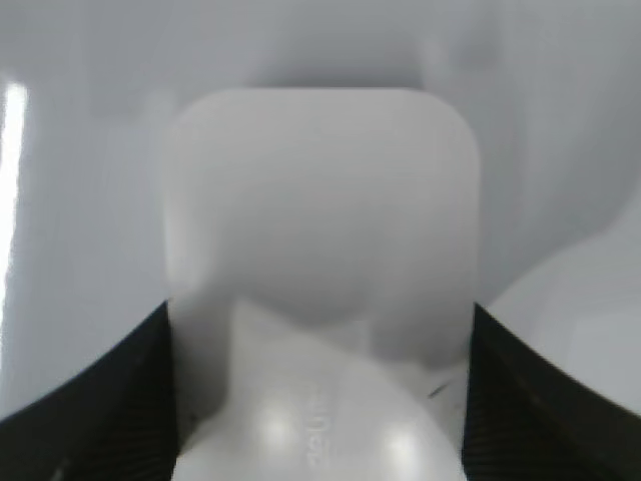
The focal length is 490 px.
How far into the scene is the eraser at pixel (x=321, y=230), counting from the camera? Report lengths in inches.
3.7 inches.
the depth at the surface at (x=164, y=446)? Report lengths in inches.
3.7 inches.
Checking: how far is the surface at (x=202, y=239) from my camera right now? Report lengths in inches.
3.8 inches.
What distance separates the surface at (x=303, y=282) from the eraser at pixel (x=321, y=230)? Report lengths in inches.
0.4 inches.
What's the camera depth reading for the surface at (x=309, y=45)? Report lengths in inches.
4.3 inches.
